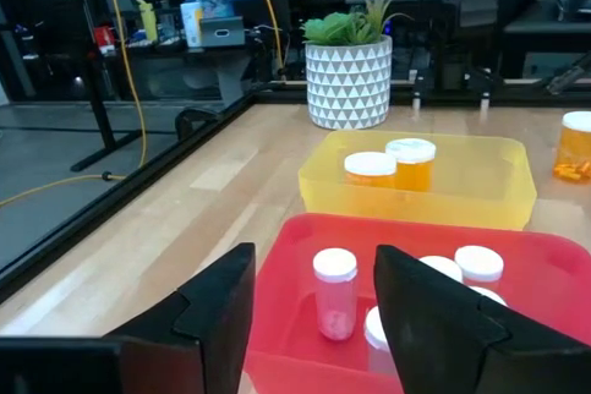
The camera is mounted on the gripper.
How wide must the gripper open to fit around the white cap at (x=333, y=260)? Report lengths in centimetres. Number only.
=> 2.6
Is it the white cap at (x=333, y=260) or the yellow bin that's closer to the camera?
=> white cap
